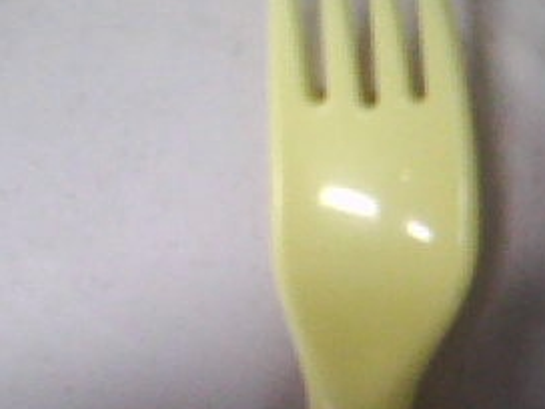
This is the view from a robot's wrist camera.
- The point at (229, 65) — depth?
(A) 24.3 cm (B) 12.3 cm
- B
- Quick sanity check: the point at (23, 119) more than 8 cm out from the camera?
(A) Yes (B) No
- A
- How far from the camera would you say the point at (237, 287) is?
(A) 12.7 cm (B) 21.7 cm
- A
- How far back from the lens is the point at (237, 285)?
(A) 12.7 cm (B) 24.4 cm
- A
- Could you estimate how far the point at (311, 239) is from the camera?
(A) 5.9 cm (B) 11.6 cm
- B
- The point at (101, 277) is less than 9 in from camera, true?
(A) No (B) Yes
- B
